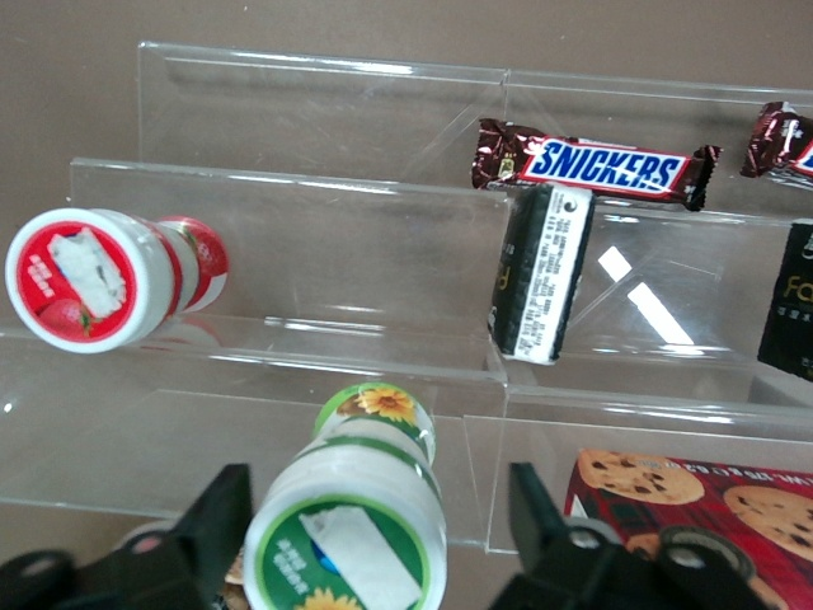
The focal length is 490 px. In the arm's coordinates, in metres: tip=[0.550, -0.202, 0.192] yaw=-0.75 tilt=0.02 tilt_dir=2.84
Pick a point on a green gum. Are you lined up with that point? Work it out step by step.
Green gum: at (349, 521)
Going straight down, the gripper lands at: (381, 473)
Offset right in the image ≈ -0.005 m
Offset up in the image ≈ 0.004 m
Image right, in the arm's axes = (cos(yaw), sin(yaw)) = (cos(-0.75), sin(-0.75)) = (0.732, -0.682)
Image up, in the arm's axes = (-sin(yaw), cos(yaw)) = (0.682, 0.732)
Move = offset right × image right + offset up × image up = -0.005 × (0.732, -0.682) + 0.004 × (0.682, 0.732) = (-0.001, 0.006) m
Target = tip + move = (0.550, -0.202) + (-0.001, 0.006) = (0.549, -0.196) m
Distance to move = √((-0.001)² + 0.006²) = 0.006 m
Lined up (within 0.02 m)? 0.006 < 0.02, so yes
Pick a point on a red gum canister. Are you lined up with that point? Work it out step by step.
Red gum canister: at (95, 278)
Going straight down, the gripper lands at: (381, 473)
Offset right in the image ≈ -0.106 m
Offset up in the image ≈ 0.061 m
Image right, in the arm's axes = (cos(yaw), sin(yaw)) = (cos(-0.75), sin(-0.75)) = (0.732, -0.682)
Image up, in the arm's axes = (-sin(yaw), cos(yaw)) = (0.682, 0.732)
Move = offset right × image right + offset up × image up = -0.106 × (0.732, -0.682) + 0.061 × (0.682, 0.732) = (-0.036, 0.117) m
Target = tip + move = (0.550, -0.202) + (-0.036, 0.117) = (0.514, -0.085) m
Distance to move = √((-0.036)² + 0.117²) = 0.122 m
Lined up (within 0.02 m)? 0.122 ≥ 0.02, so no
